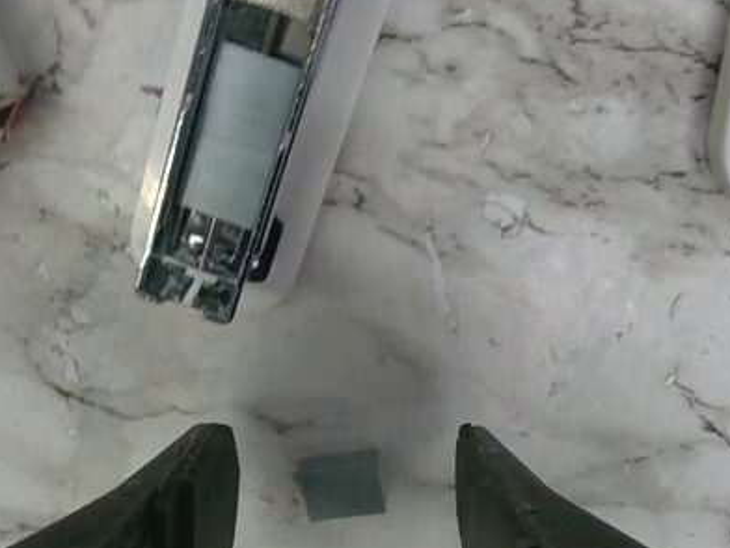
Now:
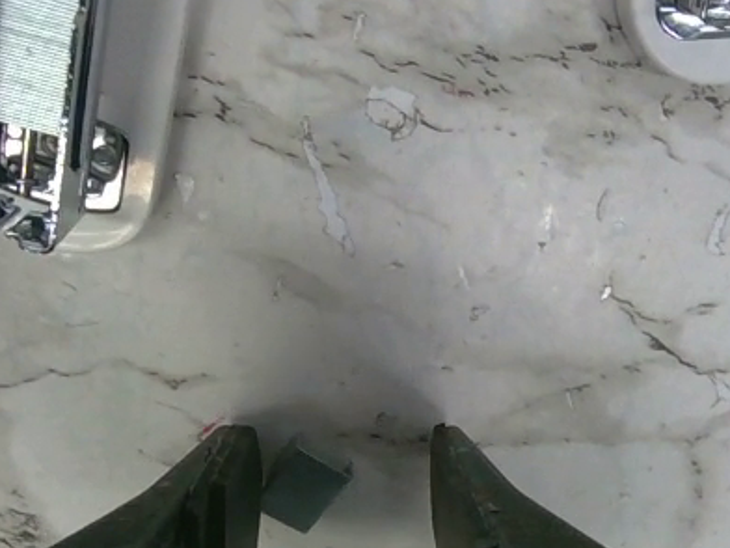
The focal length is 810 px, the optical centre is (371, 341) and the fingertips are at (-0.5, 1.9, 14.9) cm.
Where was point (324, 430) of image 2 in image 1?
[405, 478]
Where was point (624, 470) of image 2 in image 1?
[669, 534]
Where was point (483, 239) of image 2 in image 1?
[569, 326]
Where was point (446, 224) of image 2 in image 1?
[538, 311]
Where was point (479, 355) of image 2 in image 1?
[553, 424]
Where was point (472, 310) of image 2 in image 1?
[551, 385]
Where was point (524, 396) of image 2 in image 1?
[588, 462]
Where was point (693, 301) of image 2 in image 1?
out of view
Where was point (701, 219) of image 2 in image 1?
out of view
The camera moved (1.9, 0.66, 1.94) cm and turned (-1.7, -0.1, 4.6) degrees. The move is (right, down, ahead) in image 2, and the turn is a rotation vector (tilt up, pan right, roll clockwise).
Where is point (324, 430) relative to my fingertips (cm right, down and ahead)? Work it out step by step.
Same point in image 1: (405, 478)
Lens distortion: small
With the camera's turn undone = (405, 478) rotated by (1.7, 0.1, -4.6) degrees = (416, 450)
Shift in x = 416 − 324 = 92 px
Pixels from centre = 416 − 371 = 45 px
Depth = (focal length × move right − pixels from centre × move ahead) ÷ shift = (810 × 1.9 − 45 × 1.94) ÷ 92 = (1539 − 87.3) ÷ 92 = 1451.7 ÷ 92 = 15.8 cm
Right of the camera = (x − centre x) × depth ÷ focal length = (324 − 371) × 15.8 ÷ 810 = -0.9 cm
Down from the camera = (y − centre y) × depth ÷ focal length = (430 − 341) × 15.8 ÷ 810 = 1.7 cm
From the fingertips = (right, down, depth) − fingertips = (-0.9, 1.7, 15.8) − (-0.5, 1.9, 14.9) = (-0.4, -0.2, 0.9) cm
Is that point where the fingertips would close? maybe
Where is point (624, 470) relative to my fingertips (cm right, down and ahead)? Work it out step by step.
Same point in image 1: (669, 534)
Lens distortion: small
With the camera's turn undone = (669, 534) rotated by (1.7, 0.1, -4.6) degrees = (682, 485)
Shift in x = 682 − 624 = 58 px
Pixels from centre = 682 − 371 = 311 px
Depth = (focal length × move right − pixels from centre × move ahead) ÷ shift = (810 × 1.9 − 311 × 1.94) ÷ 58 = (1539 − 603.34) ÷ 58 = 935.66 ÷ 58 = 16.1 cm
Right of the camera = (x − centre x) × depth ÷ focal length = (624 − 371) × 16.1 ÷ 810 = 5.0 cm
Down from the camera = (y − centre y) × depth ÷ focal length = (470 − 341) × 16.1 ÷ 810 = 2.6 cm
From the fingertips = (right, down, depth) − fingertips = (5.0, 2.6, 16.1) − (-0.5, 1.9, 14.9) = (5.5, 0.7, 1.2) cm
Is that point where the fingertips would close? no
